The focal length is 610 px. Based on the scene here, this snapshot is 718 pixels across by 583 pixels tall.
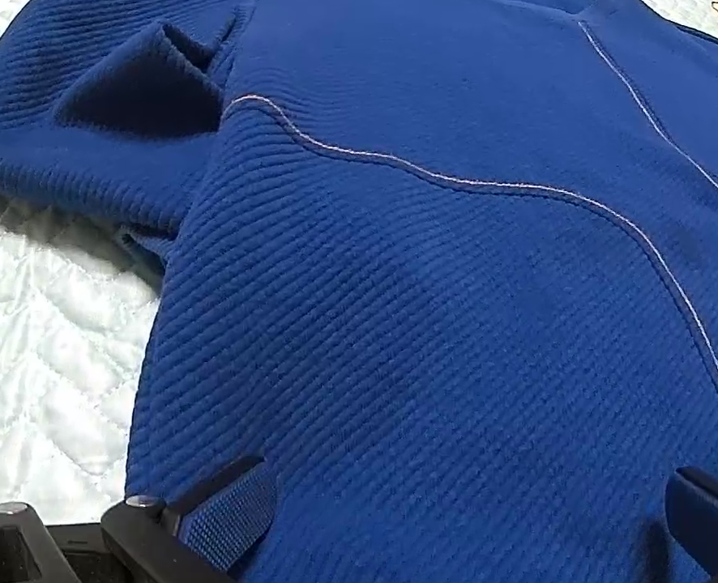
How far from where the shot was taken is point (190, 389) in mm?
143

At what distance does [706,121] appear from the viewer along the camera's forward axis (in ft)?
0.981

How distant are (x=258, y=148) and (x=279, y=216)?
0.023m

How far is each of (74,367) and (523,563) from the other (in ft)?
0.431

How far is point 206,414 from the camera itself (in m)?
0.142

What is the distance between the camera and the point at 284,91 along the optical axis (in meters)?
0.199

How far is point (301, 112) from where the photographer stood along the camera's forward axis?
0.652 feet

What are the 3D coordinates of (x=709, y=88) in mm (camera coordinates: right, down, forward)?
(222, -137, 332)

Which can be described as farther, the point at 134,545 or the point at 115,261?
the point at 115,261

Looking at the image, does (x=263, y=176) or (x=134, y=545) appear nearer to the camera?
(x=134, y=545)

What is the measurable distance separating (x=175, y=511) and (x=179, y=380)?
0.156ft

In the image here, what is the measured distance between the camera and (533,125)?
0.257 metres

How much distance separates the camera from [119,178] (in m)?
0.174

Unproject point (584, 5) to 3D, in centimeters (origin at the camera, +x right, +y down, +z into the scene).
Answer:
(15.5, -21.2, 38.5)

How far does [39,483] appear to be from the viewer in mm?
135

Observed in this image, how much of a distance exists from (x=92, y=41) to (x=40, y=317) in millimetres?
121

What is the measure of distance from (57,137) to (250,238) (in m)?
0.096

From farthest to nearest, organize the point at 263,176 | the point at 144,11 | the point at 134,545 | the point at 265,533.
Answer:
the point at 144,11, the point at 263,176, the point at 265,533, the point at 134,545

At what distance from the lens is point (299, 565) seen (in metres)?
0.129

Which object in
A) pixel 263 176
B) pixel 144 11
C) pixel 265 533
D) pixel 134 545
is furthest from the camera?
pixel 144 11

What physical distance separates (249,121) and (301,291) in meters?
0.057

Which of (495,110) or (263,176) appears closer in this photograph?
(263,176)

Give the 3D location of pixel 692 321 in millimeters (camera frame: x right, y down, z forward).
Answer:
(119, 10, 195)
